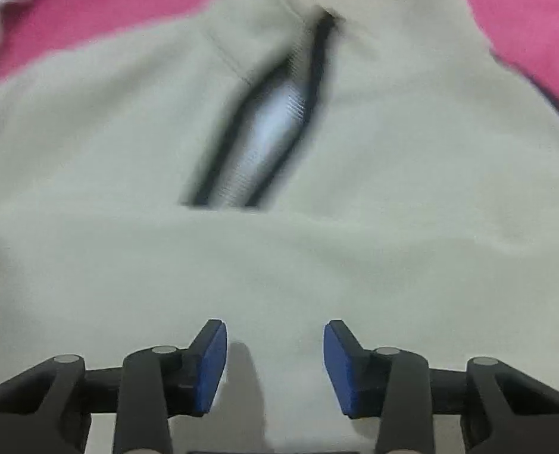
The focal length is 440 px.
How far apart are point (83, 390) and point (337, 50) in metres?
0.215

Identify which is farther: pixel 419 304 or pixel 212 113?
pixel 212 113

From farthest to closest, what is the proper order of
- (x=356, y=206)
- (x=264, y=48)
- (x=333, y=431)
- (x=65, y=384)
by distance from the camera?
1. (x=264, y=48)
2. (x=356, y=206)
3. (x=333, y=431)
4. (x=65, y=384)

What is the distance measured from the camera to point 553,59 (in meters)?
0.204

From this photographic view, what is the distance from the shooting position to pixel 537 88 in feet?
0.643

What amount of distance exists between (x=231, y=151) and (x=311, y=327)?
0.096 m

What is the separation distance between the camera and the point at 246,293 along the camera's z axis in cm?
17.7

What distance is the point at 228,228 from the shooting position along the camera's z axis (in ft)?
0.631

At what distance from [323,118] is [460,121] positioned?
0.066 metres

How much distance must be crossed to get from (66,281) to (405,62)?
205 millimetres

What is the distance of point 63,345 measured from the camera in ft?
0.590

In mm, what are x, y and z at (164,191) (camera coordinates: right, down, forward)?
(-56, -17, 211)

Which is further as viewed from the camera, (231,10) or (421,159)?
(231,10)

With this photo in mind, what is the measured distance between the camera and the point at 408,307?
0.525 feet

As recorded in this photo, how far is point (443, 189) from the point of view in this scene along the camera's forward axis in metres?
0.179

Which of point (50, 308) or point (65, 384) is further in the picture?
point (50, 308)

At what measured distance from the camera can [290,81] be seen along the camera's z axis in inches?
9.03

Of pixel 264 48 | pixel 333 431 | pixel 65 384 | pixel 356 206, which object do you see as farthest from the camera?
pixel 264 48

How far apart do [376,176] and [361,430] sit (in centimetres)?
10.6

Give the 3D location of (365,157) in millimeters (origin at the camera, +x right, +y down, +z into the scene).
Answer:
(39, -31, 196)

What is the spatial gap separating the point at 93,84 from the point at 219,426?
9.17 inches

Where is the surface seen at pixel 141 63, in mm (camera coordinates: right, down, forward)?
(-90, -108, 270)

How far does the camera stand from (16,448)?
0.182 feet
